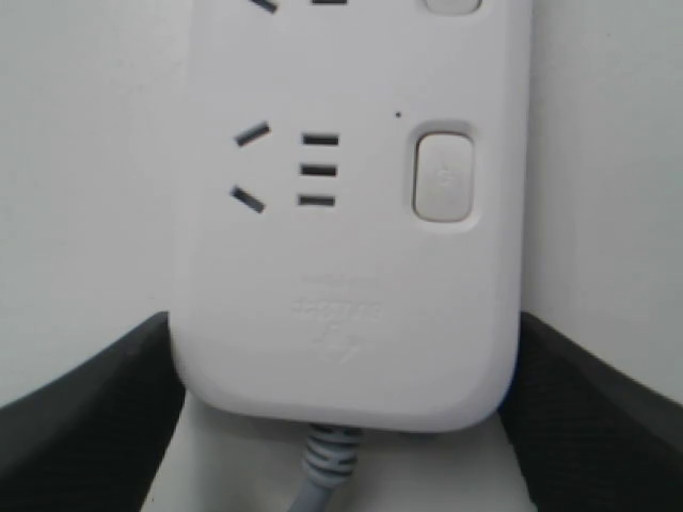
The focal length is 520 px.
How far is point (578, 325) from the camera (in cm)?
12.5
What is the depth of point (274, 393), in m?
0.10
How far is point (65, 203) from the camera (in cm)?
13.8
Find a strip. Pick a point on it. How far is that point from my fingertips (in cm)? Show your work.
Where the fingertips would meet: pixel (346, 372), depth ≈ 12.0 cm
Strip: pixel (342, 267), depth ≈ 10.3 cm
Forward = object depth − fingertip depth = 10.3 − 12.0 = -1.7 cm
Right of the fingertips ≈ -0.1 cm
Down from the fingertips ≈ -2.5 cm
Distance = √(forward² + right² + down²) = √((-1.7)² + (-0.1)² + (-2.5)²) = 3.0 cm
